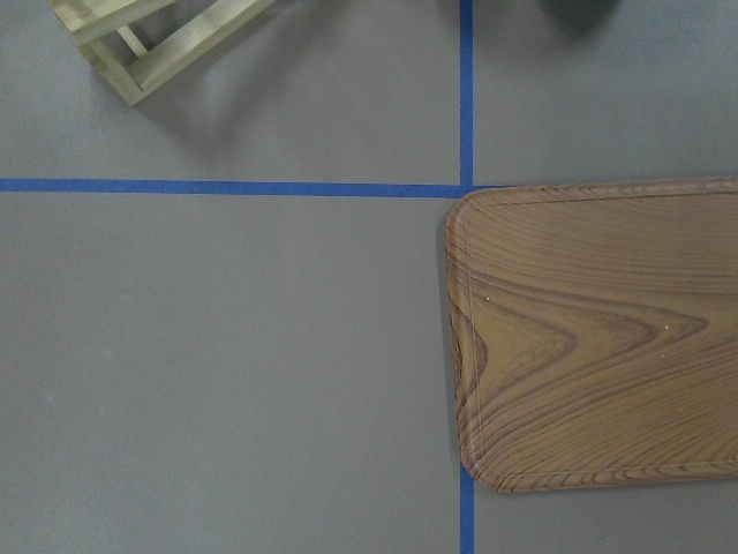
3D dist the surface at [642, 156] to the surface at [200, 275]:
346mm
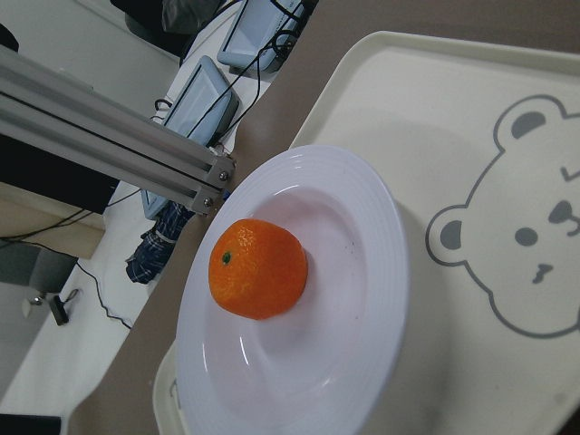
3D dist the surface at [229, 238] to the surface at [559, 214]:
194mm
